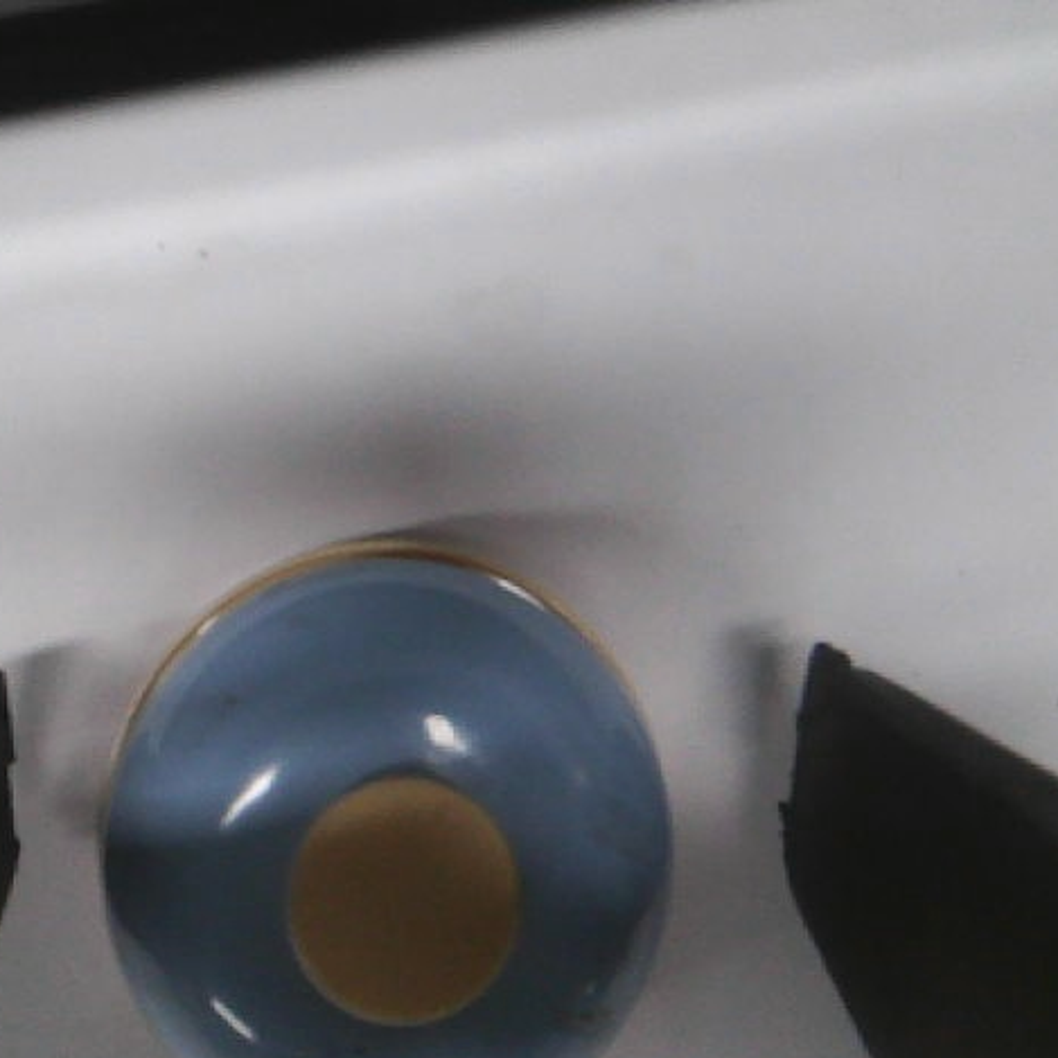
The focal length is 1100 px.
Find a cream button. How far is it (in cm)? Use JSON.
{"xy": [404, 898], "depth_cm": 9.7}
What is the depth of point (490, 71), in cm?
15.2
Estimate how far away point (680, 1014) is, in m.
0.137
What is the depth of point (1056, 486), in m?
0.148
